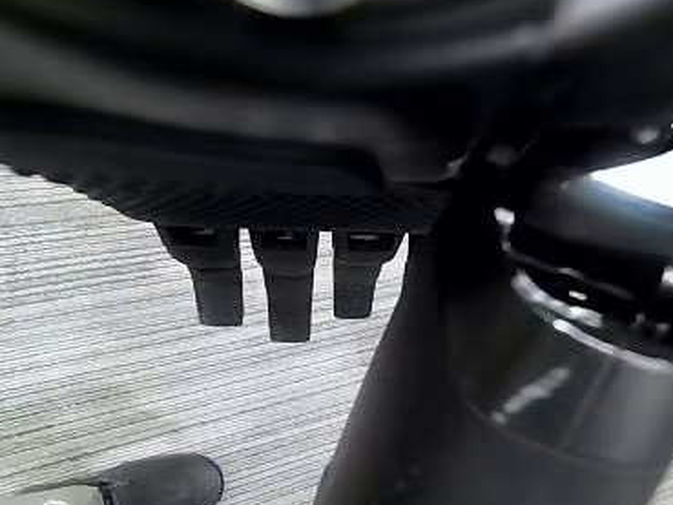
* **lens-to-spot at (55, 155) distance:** 6.9 centimeters
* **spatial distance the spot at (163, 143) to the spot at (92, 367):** 54.7 centimeters
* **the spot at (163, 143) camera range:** 6.8 centimeters
